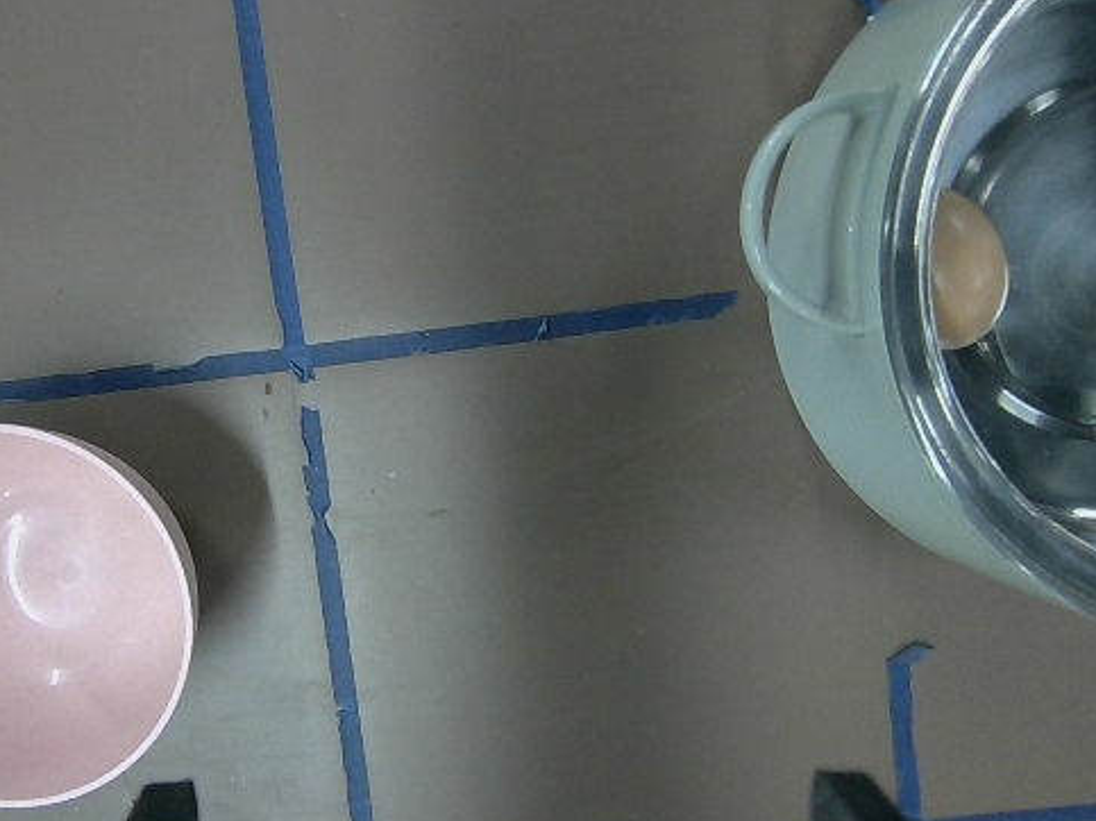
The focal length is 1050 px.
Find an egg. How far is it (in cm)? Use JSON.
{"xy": [967, 255], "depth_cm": 35.3}
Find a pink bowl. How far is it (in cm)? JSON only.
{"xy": [5, 572], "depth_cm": 45.6}
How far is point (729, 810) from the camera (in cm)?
46.1
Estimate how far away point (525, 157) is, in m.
0.429
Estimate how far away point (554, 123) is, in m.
0.426
